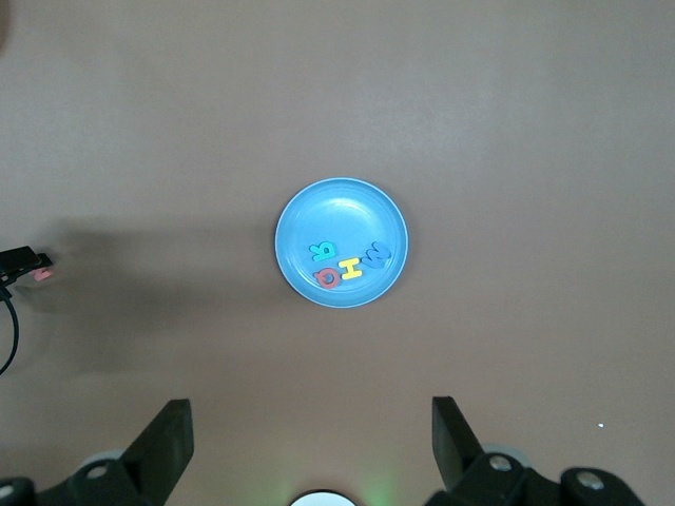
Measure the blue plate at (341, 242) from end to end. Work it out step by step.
Real size ≈ 19.7 cm
Opposite edges: (275, 242), (407, 242)
Apparent size = 407 - 275 = 132 px
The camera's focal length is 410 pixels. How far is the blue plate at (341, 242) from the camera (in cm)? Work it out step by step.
Distance from the camera = focal length × real size / apparent size = 410 × 19.7 / 132 = 61.2 cm
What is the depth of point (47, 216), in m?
0.628
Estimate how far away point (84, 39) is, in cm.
57.7
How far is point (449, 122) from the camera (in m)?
0.596
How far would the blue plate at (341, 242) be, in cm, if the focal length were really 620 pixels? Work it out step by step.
Distance from the camera = focal length × real size / apparent size = 620 × 19.7 / 132 = 92.5 cm
